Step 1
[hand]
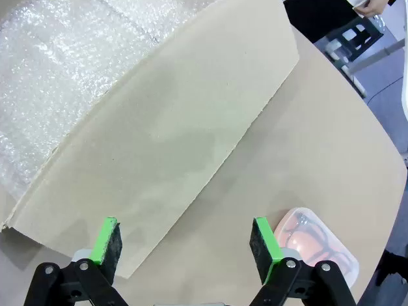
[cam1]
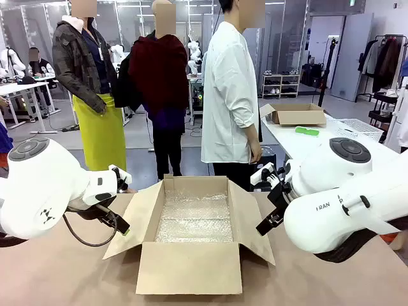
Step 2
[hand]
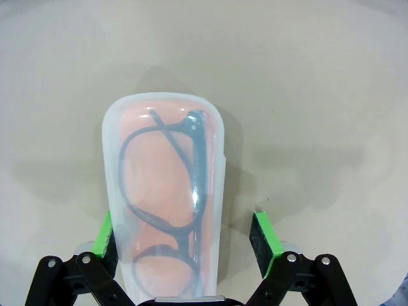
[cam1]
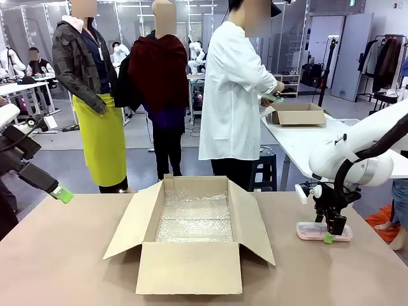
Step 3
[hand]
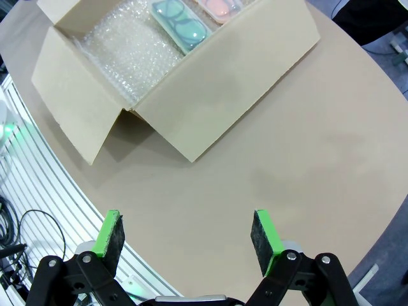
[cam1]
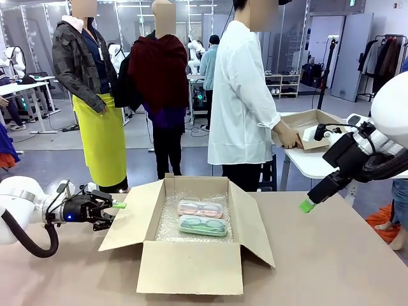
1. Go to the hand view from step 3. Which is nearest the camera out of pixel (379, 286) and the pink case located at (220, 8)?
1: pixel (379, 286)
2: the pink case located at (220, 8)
2
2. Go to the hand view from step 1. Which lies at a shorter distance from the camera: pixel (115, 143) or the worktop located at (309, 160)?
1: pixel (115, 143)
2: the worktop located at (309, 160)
1
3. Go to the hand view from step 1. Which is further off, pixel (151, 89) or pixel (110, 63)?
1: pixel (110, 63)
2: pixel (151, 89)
1
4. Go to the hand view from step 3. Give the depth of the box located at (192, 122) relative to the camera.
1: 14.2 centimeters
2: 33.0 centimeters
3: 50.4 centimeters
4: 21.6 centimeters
2
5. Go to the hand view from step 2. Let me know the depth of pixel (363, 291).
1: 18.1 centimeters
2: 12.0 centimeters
1
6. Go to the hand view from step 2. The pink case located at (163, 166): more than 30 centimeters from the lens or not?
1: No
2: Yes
1
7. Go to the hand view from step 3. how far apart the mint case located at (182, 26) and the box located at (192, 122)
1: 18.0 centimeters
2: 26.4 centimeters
1
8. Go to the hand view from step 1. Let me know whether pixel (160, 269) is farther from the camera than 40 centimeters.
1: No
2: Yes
1
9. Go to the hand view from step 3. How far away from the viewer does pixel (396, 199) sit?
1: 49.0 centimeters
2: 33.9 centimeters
2
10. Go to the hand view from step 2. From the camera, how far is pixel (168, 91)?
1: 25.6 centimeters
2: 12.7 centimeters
2
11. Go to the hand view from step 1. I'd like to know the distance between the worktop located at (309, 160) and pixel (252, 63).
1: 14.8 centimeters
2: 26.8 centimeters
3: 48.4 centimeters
1
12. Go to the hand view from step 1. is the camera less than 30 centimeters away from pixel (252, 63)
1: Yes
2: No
1
